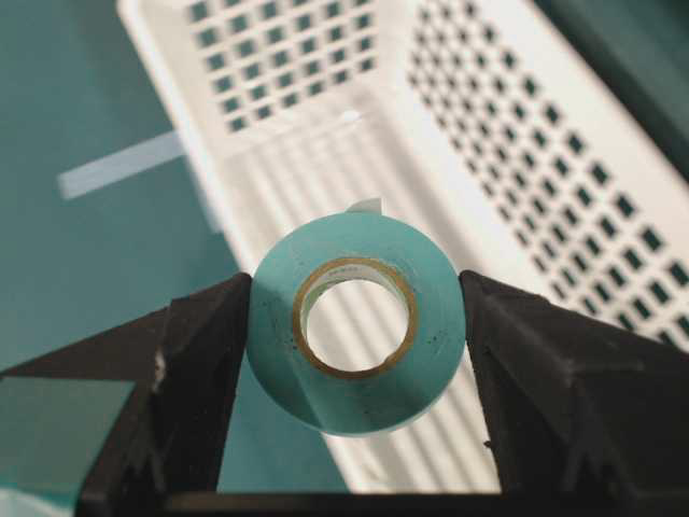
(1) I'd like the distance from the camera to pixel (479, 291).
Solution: 13.9cm
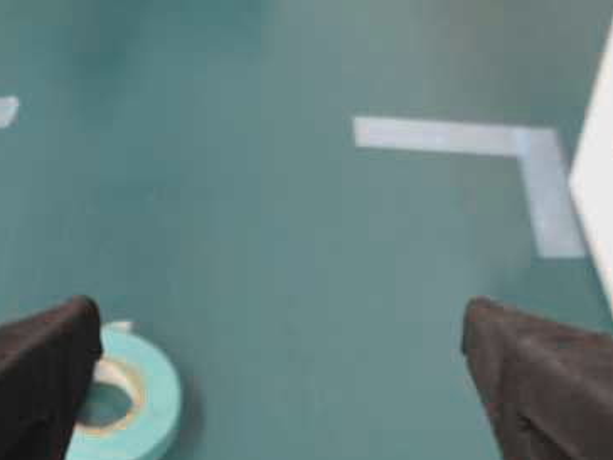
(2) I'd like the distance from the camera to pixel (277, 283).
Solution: 40.6cm
